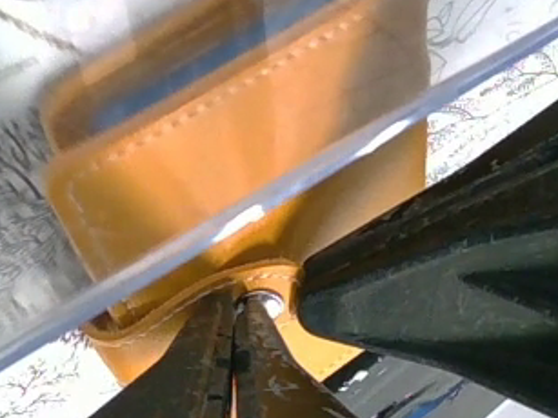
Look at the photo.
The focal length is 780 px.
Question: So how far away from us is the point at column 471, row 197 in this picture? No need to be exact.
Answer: 13cm.

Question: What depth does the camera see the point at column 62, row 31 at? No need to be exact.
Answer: 11cm.

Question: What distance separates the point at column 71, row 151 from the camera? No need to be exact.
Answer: 12cm.

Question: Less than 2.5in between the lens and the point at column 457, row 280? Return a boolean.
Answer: False

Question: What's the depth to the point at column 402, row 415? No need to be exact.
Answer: 30cm.

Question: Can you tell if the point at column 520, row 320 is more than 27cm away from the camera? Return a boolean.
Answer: False

